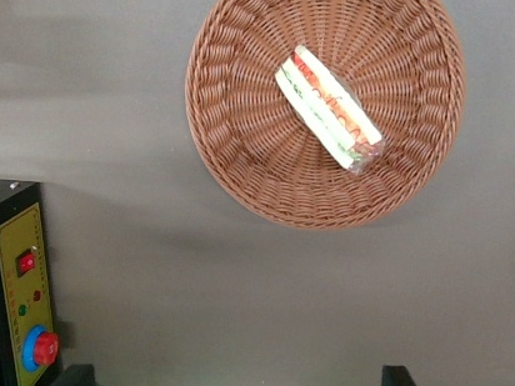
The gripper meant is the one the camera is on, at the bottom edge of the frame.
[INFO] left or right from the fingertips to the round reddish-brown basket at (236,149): Left.
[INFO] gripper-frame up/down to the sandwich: 11 centimeters up.
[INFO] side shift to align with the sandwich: 6 centimeters right.
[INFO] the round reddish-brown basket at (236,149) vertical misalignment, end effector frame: 6 centimeters up.
